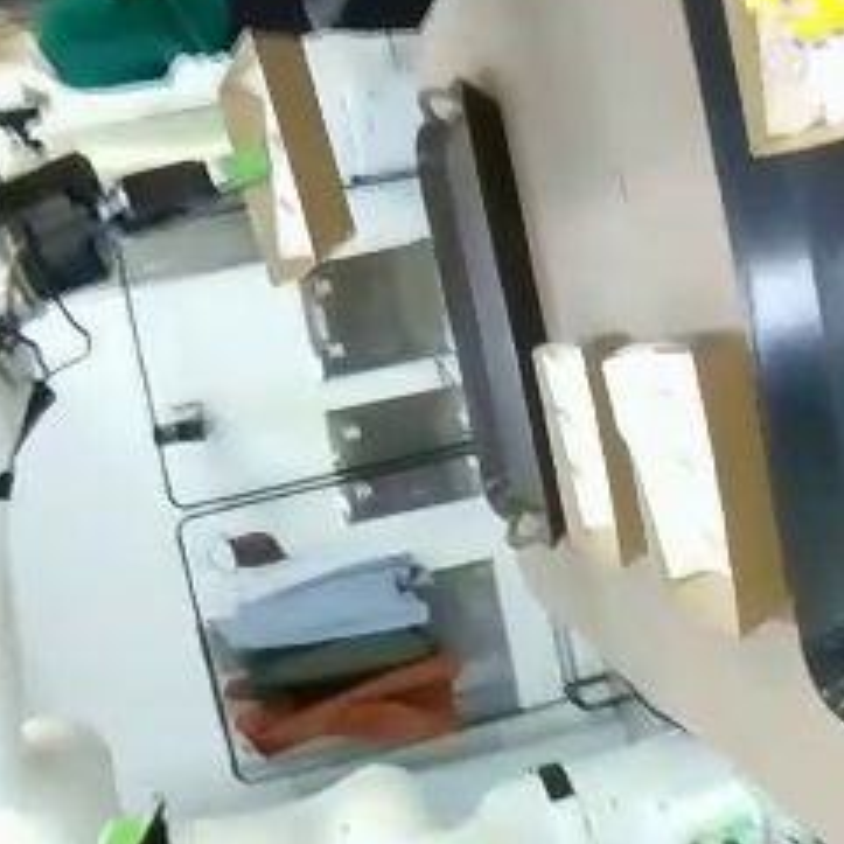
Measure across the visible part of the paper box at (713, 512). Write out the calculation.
Actual size: about 14.9 cm
Opposite edges: (671, 344), (743, 632)
Apparent size = sqrt((743 - 671)^2 + (632 - 344)^2) = 297 px
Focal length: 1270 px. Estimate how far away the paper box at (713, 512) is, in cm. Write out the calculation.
Distance from the camera = focal length * actual size / apparent size = 1270 * 14.9 / 297 = 63.7 cm
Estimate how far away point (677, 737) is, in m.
1.204
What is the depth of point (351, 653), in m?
4.673
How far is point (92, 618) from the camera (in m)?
4.339
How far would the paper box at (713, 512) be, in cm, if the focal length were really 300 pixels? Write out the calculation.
Distance from the camera = focal length * actual size / apparent size = 300 * 14.9 / 297 = 15.1 cm
